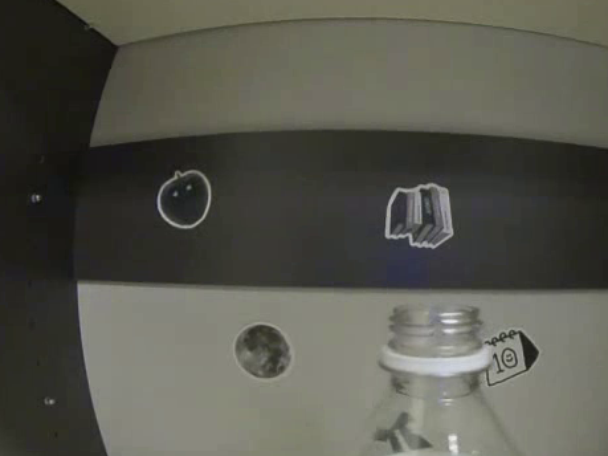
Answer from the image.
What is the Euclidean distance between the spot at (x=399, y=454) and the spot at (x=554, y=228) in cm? I'd say 22.7 cm.
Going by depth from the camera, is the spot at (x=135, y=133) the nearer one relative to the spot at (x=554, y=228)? no
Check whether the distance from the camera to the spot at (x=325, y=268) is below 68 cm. yes
